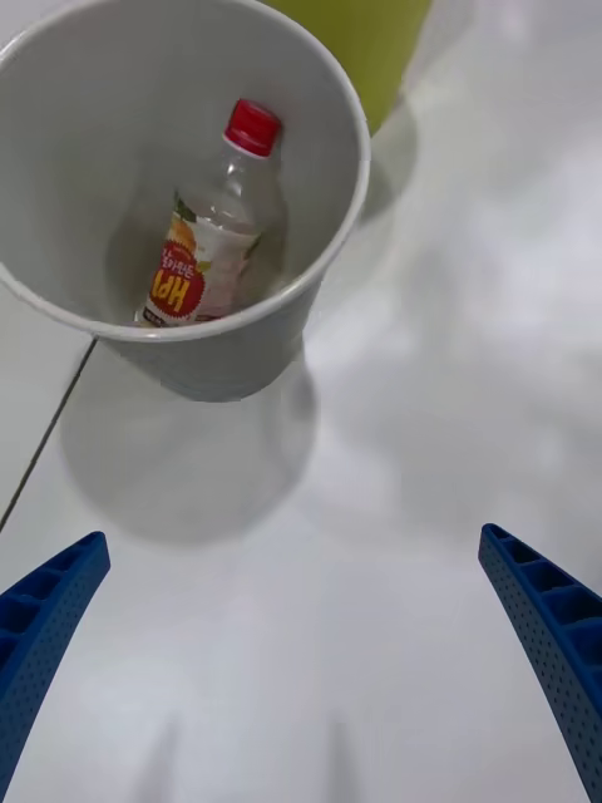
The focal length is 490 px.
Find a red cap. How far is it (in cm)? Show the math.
Position in the image: (250, 127)
Edge pixels: (231, 117), (275, 139)
Size in the image = sqrt((275 - 231)^2 + (139 - 117)^2) = 49 px
Real size: about 3.0 cm
Depth = focal length * real size / size in the image = 490 * 3.0 / 49 = 30.0 cm
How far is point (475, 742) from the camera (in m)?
0.396
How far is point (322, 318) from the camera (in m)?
0.475
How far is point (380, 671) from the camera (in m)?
0.405
